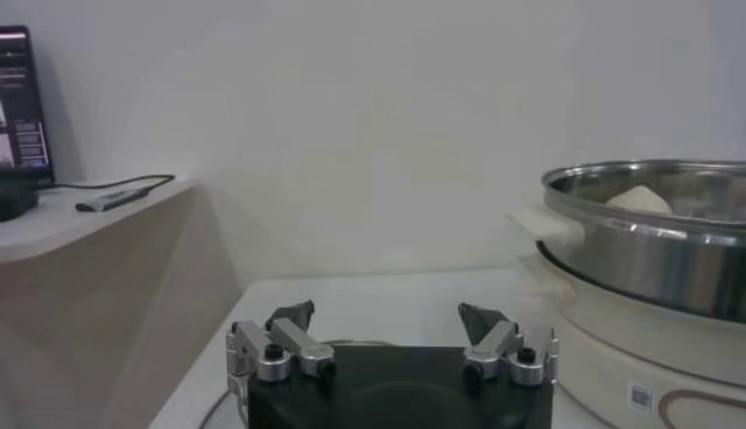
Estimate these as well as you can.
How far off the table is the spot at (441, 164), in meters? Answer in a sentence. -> It's 0.194 m up.
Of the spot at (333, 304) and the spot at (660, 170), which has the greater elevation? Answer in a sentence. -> The spot at (660, 170) is higher.
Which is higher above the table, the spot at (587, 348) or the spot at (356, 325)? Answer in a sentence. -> The spot at (587, 348) is higher.
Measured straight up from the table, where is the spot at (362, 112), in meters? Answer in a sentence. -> It's 0.290 m up.
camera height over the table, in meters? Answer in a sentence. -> It's 0.329 m up.
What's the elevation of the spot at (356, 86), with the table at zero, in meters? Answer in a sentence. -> It's 0.333 m up.
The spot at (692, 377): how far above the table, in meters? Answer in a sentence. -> It's 0.091 m up.
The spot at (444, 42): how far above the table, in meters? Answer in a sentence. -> Its height is 0.392 m.
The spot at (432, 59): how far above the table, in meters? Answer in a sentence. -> It's 0.366 m up.
